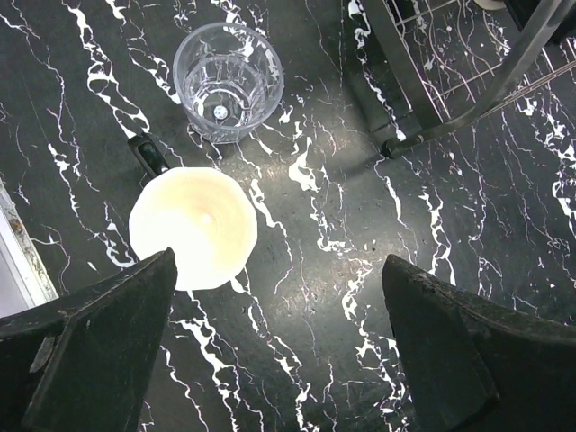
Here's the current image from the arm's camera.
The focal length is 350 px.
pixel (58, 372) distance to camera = 7.2 cm.
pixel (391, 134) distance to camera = 39.8 cm.
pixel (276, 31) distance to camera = 36.8 cm.
